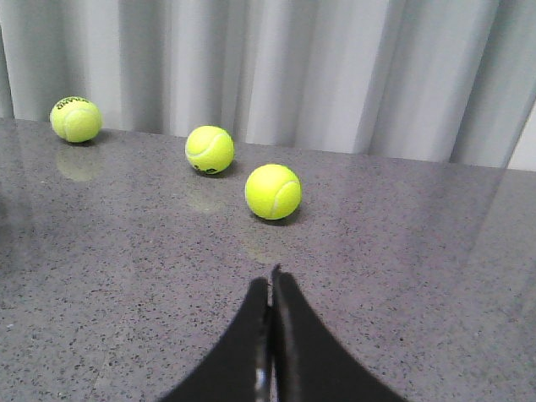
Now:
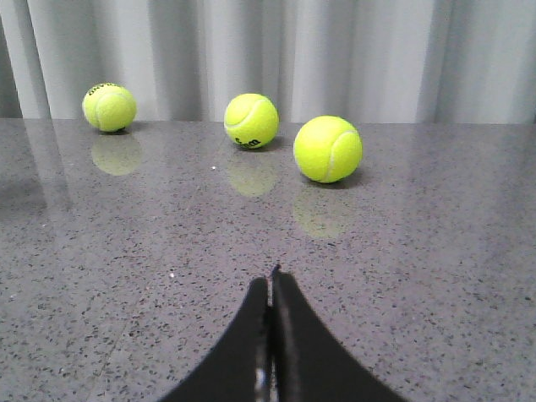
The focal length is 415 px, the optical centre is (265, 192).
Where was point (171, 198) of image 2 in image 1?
[136, 228]
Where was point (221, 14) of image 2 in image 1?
[188, 42]
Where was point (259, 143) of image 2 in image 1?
[215, 171]
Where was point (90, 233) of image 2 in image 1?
[68, 264]
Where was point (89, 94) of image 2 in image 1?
[57, 107]
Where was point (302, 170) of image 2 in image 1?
[251, 208]
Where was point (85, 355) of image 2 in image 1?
[76, 381]
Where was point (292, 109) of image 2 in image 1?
[247, 130]
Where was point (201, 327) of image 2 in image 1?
[164, 359]
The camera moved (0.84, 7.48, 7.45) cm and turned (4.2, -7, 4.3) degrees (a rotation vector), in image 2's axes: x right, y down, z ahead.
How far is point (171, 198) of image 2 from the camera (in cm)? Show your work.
Same point in image 1: (136, 228)
Lens distortion: small
Without the rotation = (136, 228) rotated by (-4.2, 7, -4.3) degrees = (193, 265)
Shift in y = 265 - 198 = 67 px
Pixels from centre = 265 - 192 = 73 px
Depth = (focal length * move down - pixels from centre * move ahead) / shift = (415 * 7.48 - 73 * 7.45) / 67 = (3104.2 - 543.85) / 67 = 2560.35 / 67 = 38.2 cm
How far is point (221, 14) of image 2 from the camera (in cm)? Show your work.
Same point in image 1: (188, 42)
Lens distortion: small
Without the rotation = (188, 42) rotated by (-4.2, 7, -4.3) degrees = (231, 82)
Shift in y = 82 - 14 = 68 px
Pixels from centre = 82 - 192 = -110 px
Depth = (focal length * move down - pixels from centre * move ahead) / shift = (415 * 7.48 - (-110) * 7.45) / 68 = (3104.2 - (-819.5)) / 68 = 3923.7 / 68 = 57.7 cm
